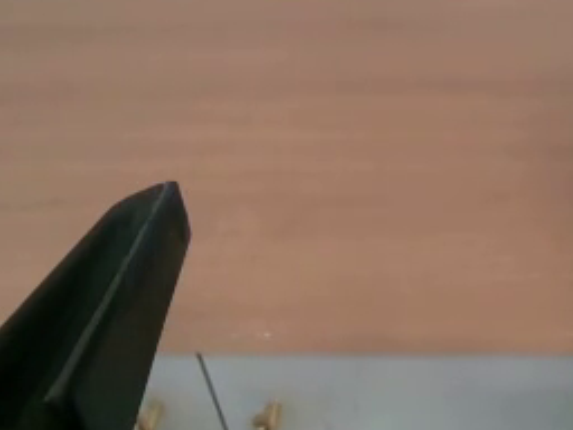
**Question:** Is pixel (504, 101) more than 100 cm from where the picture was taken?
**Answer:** no

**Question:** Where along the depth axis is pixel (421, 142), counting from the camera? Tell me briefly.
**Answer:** Estimated at 51 cm.

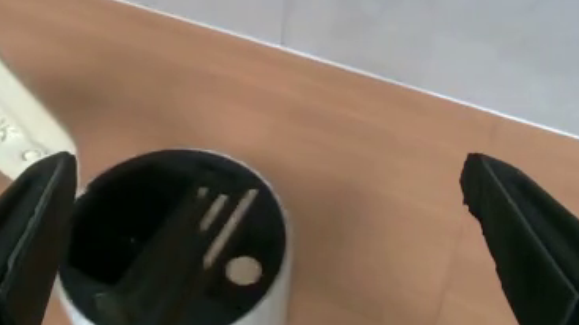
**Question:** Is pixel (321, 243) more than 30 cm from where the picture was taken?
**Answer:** yes

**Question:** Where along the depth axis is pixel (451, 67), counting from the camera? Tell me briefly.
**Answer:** Estimated at 67 cm.

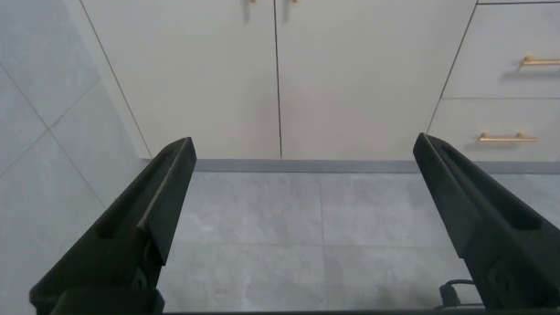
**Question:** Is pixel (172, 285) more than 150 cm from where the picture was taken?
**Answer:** no

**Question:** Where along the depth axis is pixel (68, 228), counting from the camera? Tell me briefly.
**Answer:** Estimated at 63 cm.

